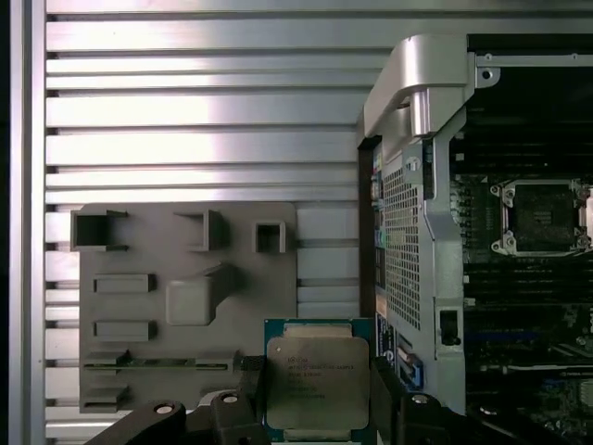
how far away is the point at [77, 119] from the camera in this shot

Maybe 37.9cm.

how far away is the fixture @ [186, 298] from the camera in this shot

Maybe 22.9cm.

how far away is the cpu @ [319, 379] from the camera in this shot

Maybe 15.0cm.

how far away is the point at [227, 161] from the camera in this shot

Maybe 37.9cm.

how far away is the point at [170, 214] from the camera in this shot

Maybe 37.1cm.

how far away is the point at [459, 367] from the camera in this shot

Maybe 20.5cm.

